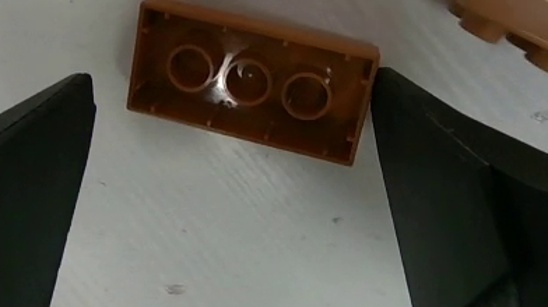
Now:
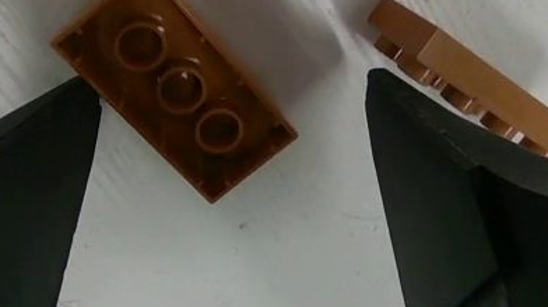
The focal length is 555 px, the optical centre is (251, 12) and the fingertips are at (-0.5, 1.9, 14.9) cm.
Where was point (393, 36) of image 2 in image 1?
out of view
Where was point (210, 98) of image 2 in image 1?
[277, 72]
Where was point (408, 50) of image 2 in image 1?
[480, 12]
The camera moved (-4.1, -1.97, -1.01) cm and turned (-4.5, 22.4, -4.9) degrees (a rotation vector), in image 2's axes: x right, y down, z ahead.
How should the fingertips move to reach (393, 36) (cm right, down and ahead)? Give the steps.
Same point in image 1: out of view, so can't triangulate
Estimated depth ≈ 14.5 cm
Right of the camera = (x - centre x) × depth / focal length = (393 - 251) × 14.5 / 555 = 3.7 cm
Down from the camera = (y - centre y) × depth / focal length = (36 - 12) × 14.5 / 555 = 0.6 cm
From the fingertips = (right, down, depth) - fingertips = (3.7, 0.6, 14.5) - (-0.5, 1.9, 14.9) = (4.2, -1.3, -0.4) cm
Between the fingers? maybe
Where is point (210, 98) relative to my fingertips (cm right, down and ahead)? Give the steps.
Same point in image 1: (277, 72)
Lens distortion: small
Without the rotation = (277, 72) rotated by (4.5, -22.4, 4.9) degrees = (49, 22)
Parallax in x = 49 - 210 = -161 px
Pixels from centre = 49 - 251 = -202 px
Depth = (focal length × move right - pixels from centre × move ahead) / parallax = (555 × (-4.1) - (-202) × (-1.01)) / (-161) = (-2275.5 - 204.02) / (-161) = -2479.52 / (-161) = 15.4 cm
Right of the camera = (x - centre x) × depth / focal length = (210 - 251) × 15.4 / 555 = -1.1 cm
Down from the camera = (y - centre y) × depth / focal length = (98 - 12) × 15.4 / 555 = 2.4 cm
From the fingertips = (right, down, depth) - fingertips = (-1.1, 2.4, 15.4) - (-0.5, 1.9, 14.9) = (-0.6, 0.5, 0.5) cm
Between the fingers? yes
